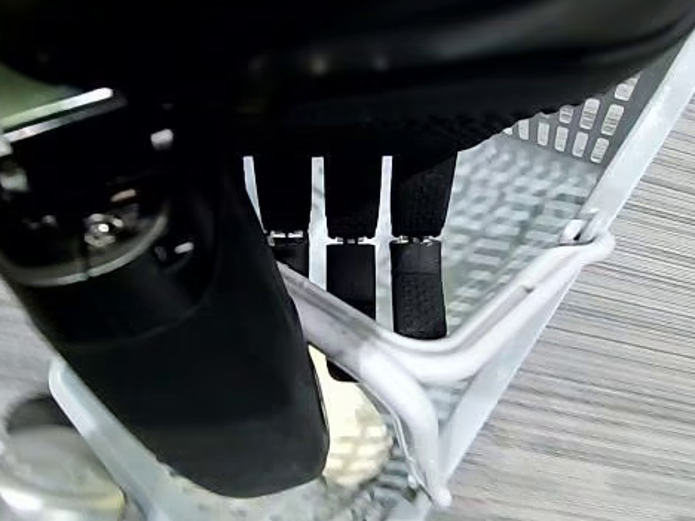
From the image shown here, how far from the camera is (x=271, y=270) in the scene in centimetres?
7.2

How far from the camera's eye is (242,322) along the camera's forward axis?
0.066m

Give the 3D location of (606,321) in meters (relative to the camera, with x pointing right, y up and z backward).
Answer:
(0.393, -0.095, -0.709)

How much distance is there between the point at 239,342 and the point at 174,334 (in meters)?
0.011

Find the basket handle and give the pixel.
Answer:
[468, 349]

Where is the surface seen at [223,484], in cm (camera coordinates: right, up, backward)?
(-2.6, -4.7, -8.9)

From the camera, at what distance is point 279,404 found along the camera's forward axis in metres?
0.081

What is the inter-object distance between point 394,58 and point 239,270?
0.033 m

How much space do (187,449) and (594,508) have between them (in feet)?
2.387

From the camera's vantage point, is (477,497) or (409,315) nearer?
(409,315)

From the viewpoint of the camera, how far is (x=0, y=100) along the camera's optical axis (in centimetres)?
4.6

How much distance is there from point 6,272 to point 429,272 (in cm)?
9.9

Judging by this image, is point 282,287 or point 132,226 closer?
point 132,226

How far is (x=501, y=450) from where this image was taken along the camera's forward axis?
62.1cm

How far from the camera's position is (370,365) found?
11.5cm

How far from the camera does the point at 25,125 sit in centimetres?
4.8

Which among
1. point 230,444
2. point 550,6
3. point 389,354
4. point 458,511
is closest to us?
point 550,6

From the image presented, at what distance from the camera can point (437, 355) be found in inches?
5.00
